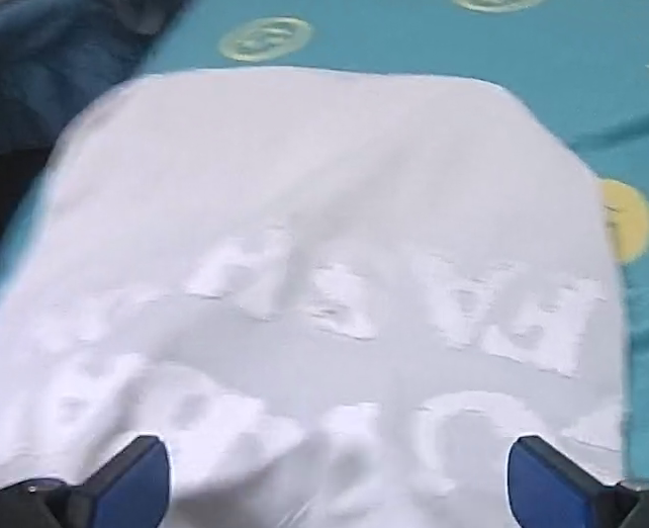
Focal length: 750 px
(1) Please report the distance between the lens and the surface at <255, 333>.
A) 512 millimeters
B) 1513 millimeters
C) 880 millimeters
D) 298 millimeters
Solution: D
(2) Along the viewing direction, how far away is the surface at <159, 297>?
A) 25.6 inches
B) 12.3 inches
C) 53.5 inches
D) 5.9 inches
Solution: B
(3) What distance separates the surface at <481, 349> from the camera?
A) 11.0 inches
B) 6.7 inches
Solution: A
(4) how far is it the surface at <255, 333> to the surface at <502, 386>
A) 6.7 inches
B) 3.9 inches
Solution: B
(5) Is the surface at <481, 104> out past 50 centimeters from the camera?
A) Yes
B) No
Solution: B
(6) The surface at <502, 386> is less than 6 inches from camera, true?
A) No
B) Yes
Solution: A
